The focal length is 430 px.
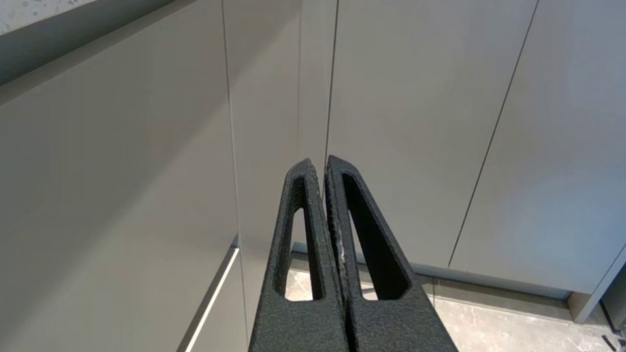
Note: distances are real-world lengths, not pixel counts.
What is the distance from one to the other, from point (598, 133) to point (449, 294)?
49.5cm

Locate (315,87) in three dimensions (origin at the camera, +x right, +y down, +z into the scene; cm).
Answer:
(0.2, -17.0, 83.3)

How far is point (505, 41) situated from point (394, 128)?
23.8cm

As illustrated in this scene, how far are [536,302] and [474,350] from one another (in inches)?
9.35

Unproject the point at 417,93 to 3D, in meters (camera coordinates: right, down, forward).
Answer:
(0.190, -0.151, 0.808)

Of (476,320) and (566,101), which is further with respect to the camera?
(476,320)

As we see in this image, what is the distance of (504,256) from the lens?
3.177ft

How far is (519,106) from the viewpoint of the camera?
2.587 ft

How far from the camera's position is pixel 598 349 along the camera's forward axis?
0.979 meters

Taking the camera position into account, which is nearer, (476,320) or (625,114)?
(625,114)

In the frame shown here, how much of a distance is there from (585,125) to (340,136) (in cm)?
43.2

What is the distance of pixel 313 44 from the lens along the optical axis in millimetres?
790

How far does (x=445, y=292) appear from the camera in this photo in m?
1.079

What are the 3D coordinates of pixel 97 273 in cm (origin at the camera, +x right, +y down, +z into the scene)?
(-14.0, 6.4, 26.3)

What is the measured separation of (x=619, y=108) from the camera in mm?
760

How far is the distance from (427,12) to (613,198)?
20.07 inches

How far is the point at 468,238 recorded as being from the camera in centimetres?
95.9

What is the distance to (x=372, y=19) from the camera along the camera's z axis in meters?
0.751

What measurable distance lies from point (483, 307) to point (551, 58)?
59.8 centimetres

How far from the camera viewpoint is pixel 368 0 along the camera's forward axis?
0.735 metres
